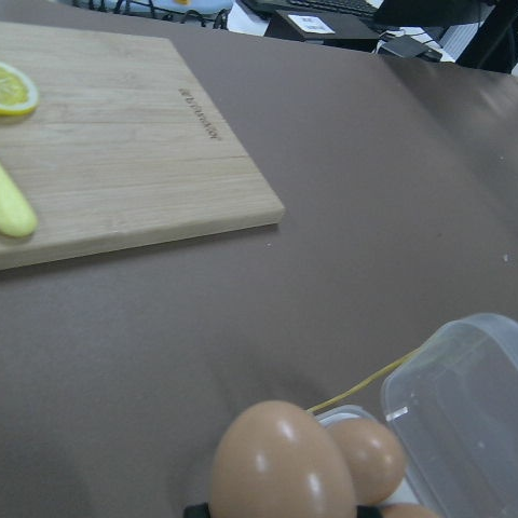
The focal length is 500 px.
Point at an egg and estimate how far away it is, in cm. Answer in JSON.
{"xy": [280, 466], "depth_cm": 14.0}
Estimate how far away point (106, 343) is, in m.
0.289
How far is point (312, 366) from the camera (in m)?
0.338
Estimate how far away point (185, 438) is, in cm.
27.2
